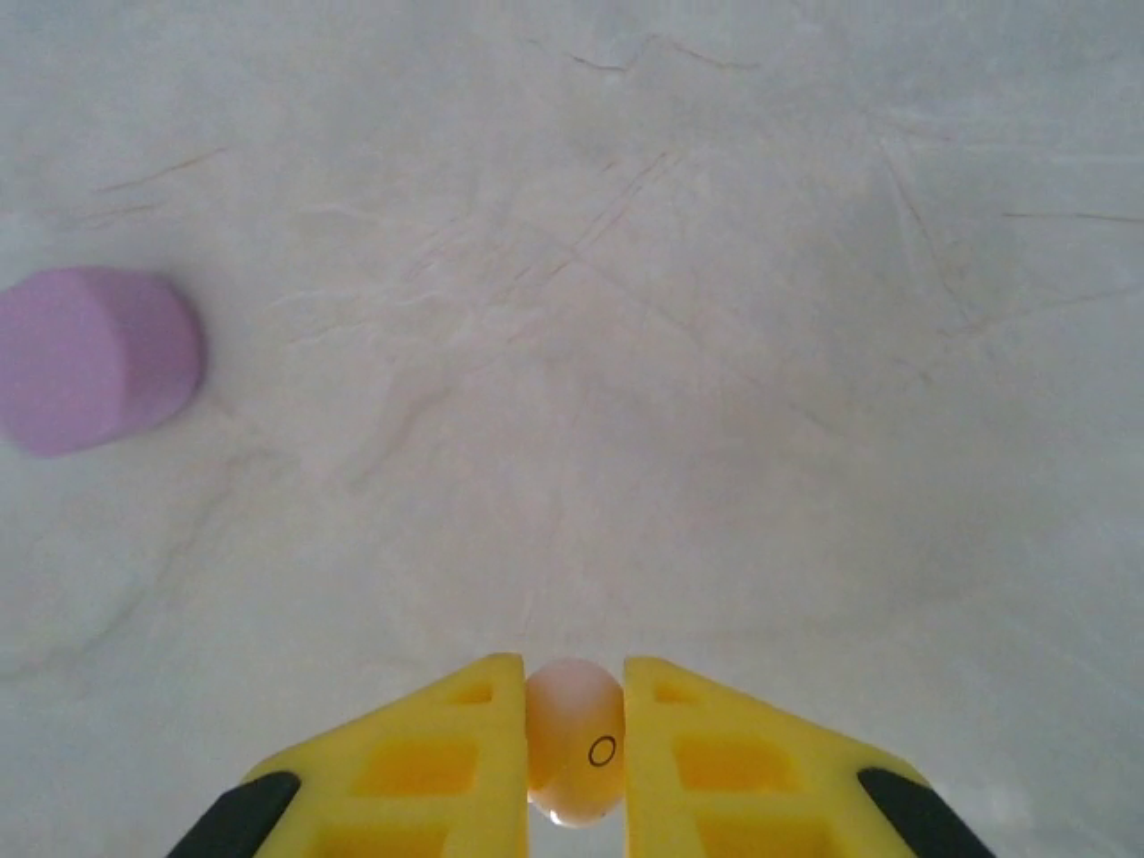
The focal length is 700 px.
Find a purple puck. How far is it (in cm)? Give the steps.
Position in the image: (100, 344)
Edge pixels: (101, 269), (101, 444)
Size in the image = 444 - 269 = 175 px
Physical size ≈ 4.0 cm
Depth = focal length × physical size / size in the image = 700 × 4.0 / 175 = 16.0 cm
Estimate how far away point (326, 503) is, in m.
0.170
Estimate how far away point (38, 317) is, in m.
0.160
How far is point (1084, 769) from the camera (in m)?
0.114
